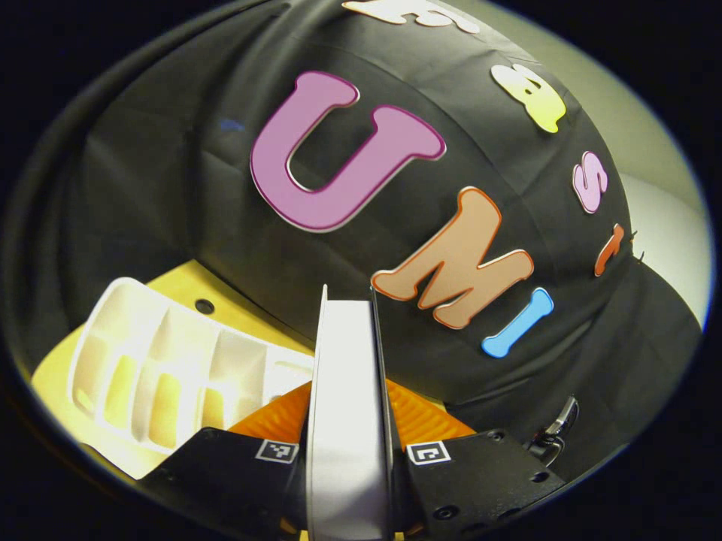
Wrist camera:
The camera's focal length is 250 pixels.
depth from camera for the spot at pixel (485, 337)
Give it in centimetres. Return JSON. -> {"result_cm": 58.1}
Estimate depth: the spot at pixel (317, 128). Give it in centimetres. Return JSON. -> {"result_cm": 32.8}
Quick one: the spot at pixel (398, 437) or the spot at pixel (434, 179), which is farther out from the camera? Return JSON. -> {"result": "spot at pixel (434, 179)"}
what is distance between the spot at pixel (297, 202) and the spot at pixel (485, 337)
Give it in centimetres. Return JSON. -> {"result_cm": 60.0}
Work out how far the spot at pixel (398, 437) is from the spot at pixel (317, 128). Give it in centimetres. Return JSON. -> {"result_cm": 43.5}
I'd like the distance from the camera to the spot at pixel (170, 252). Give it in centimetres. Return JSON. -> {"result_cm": 45.8}
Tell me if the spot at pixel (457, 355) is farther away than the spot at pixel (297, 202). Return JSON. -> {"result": true}
